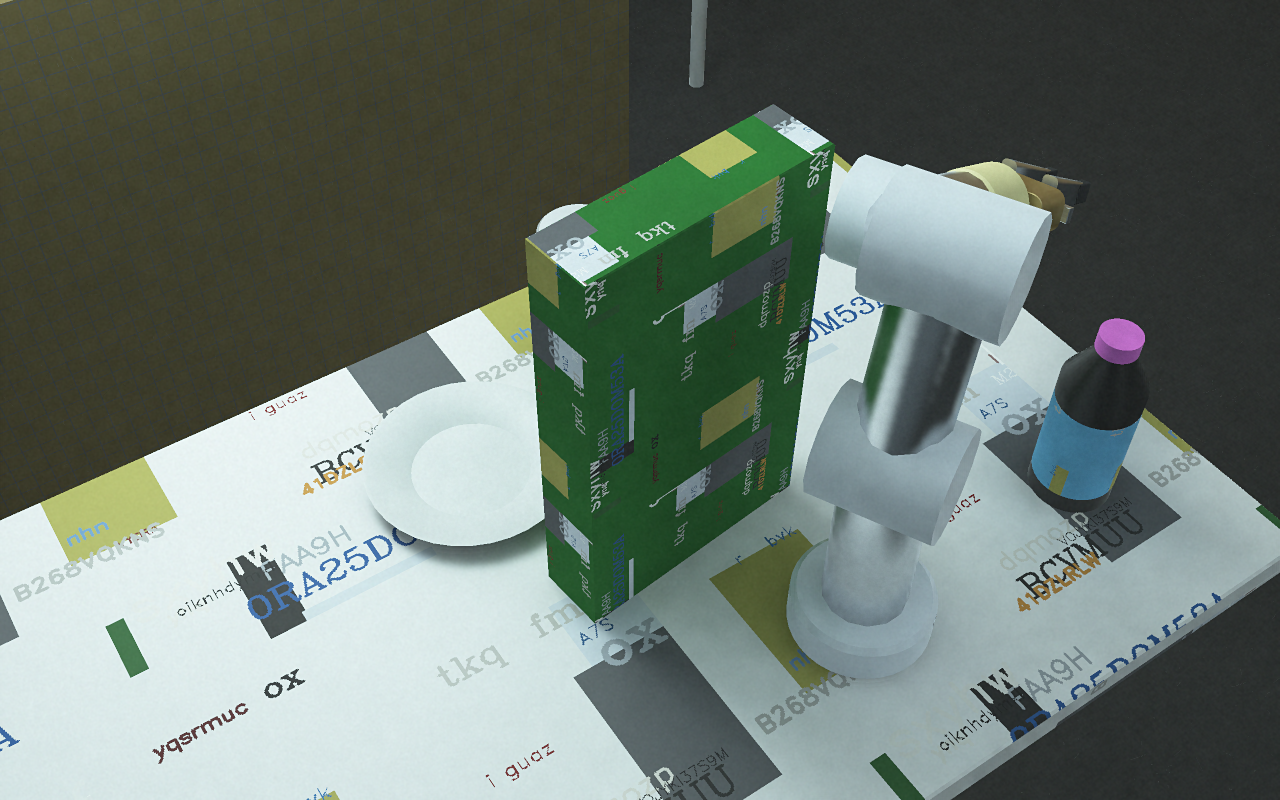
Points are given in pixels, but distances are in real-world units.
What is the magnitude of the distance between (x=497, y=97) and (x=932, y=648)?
829mm

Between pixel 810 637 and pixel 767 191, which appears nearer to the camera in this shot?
pixel 767 191

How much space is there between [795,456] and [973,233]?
36.7 cm

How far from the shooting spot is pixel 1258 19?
290.1 cm

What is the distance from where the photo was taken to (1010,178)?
103.0cm

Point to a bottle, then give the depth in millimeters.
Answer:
(1091, 420), 973 millimeters

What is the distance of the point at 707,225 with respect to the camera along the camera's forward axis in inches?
30.93

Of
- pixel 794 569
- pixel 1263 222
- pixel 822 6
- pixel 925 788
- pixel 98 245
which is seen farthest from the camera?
pixel 822 6

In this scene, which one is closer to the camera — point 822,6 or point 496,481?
point 496,481

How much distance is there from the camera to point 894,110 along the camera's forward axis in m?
2.689

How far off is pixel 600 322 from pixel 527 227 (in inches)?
36.98

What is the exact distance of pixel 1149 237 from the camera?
2453 mm

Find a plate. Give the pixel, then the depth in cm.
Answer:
(458, 464), 106.6 cm

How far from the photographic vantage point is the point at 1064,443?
1002 millimetres

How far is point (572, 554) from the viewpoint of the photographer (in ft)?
3.103

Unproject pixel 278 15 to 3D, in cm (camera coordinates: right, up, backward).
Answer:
(-33.3, 35.4, -131.9)

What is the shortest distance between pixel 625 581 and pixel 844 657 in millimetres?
155

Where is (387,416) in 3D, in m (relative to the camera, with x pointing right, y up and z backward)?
(-0.191, -0.012, -1.084)

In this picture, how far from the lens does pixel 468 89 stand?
150.5 cm
